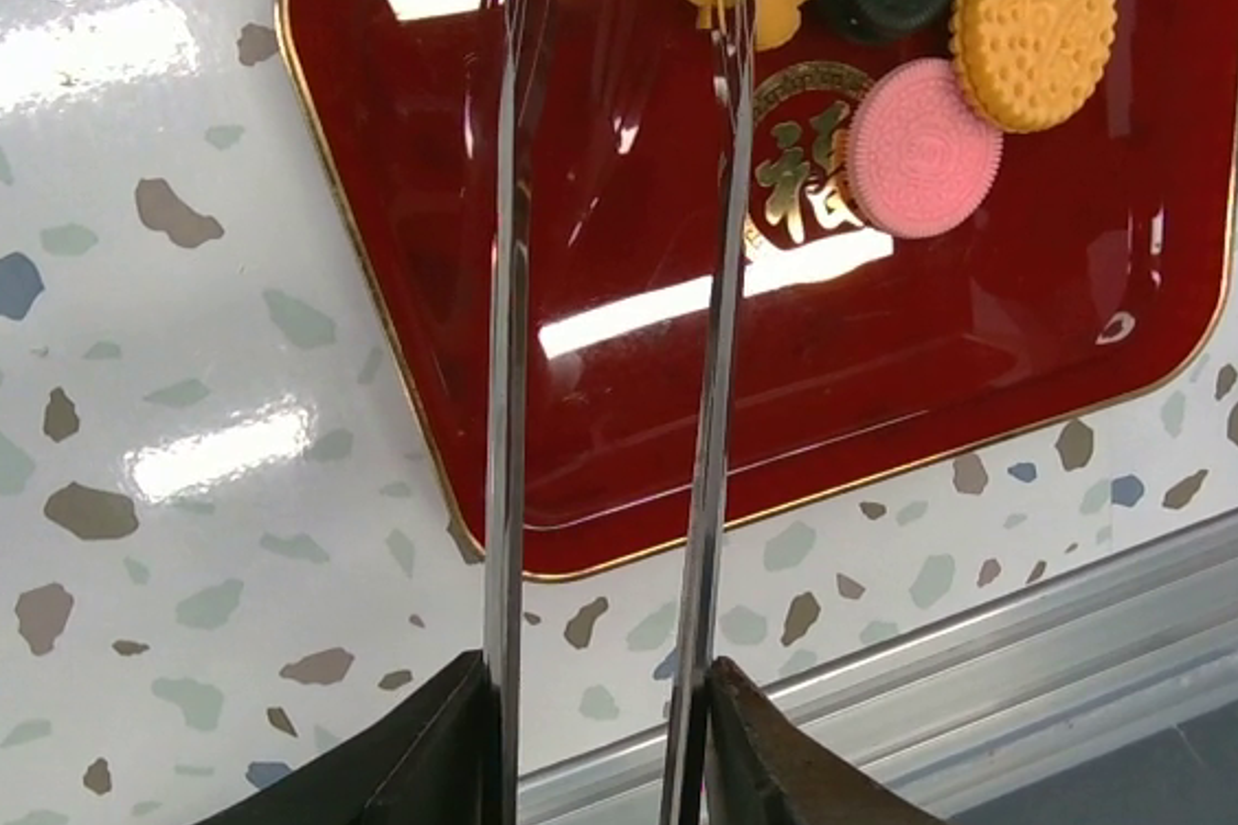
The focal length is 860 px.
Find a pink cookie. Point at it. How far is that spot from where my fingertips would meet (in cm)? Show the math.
Where the fingertips would meet: pixel (596, 668), depth ≈ 14.8 cm
Pink cookie: pixel (925, 159), depth ≈ 22.7 cm
Ahead = object depth − fingertip depth = 22.7 − 14.8 = 7.9 cm
Right of the fingertips ≈ 8.3 cm
Down from the fingertips ≈ -12.3 cm
Distance = √(ahead² + right² + down²) = √(7.9² + 8.3² + (-12.3)²) = 16.8 cm
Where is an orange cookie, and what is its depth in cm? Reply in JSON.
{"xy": [1032, 53], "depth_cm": 21.4}
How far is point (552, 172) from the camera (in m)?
0.21
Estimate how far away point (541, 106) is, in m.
0.21
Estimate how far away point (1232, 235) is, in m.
0.25
